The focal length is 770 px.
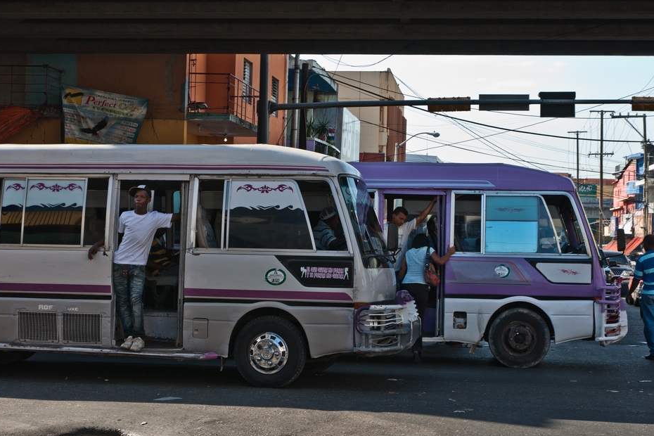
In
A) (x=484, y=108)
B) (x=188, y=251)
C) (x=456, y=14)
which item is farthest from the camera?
(x=484, y=108)

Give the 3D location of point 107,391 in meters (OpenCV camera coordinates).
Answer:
(-2.28, 1.80, 7.92)

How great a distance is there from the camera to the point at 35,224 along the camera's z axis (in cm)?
880

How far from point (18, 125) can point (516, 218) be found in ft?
45.9

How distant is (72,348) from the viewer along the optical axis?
852cm

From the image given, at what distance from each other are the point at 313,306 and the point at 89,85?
46.2 feet

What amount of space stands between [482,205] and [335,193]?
2985 mm

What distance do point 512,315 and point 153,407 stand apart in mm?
5262

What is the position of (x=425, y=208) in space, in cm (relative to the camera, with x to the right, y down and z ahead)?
(144, -14, 1126)

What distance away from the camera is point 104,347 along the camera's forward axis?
8543 mm

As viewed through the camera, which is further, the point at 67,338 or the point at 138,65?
the point at 138,65

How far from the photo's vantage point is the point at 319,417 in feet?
22.4

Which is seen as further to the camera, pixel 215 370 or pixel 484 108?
pixel 484 108

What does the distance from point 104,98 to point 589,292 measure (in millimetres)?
13696

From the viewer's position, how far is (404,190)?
10791 millimetres

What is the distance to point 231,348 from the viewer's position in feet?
27.5

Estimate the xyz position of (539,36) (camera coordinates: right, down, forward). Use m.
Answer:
(4.12, -3.53, 14.89)

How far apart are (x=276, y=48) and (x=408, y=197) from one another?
675cm

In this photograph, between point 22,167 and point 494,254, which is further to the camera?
point 494,254

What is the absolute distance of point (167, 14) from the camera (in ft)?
46.9

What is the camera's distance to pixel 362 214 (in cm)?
877

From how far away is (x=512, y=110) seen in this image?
18130 millimetres

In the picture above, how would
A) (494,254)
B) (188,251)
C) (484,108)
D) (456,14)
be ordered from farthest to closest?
(484,108), (456,14), (494,254), (188,251)
